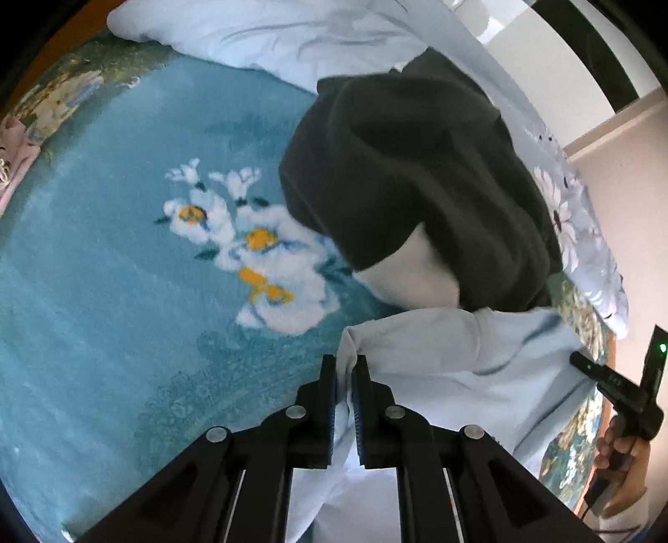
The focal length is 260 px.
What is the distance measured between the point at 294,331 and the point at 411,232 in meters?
0.108

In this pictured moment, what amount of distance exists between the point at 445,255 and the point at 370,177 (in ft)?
0.239

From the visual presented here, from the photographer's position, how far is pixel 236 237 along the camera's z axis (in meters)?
0.189

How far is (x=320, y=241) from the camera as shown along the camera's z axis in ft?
0.696

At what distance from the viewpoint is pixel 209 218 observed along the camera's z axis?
7.27 inches

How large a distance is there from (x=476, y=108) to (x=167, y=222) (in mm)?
326

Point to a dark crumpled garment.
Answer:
(418, 176)

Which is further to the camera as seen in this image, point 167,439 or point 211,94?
point 211,94

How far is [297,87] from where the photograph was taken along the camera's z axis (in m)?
0.252

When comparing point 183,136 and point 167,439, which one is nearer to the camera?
point 167,439

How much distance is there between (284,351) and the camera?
0.592 ft

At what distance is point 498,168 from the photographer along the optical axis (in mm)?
260

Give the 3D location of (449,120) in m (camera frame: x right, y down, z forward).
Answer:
(0.109, -0.166, 0.193)

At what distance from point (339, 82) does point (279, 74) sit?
116 mm

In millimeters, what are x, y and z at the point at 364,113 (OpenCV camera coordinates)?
(21, -140, 168)

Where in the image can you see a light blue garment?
[459,368]

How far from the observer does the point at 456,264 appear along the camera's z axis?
169 mm

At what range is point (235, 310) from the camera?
0.176 metres

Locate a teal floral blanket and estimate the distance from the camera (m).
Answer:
(125, 272), 0.150 m
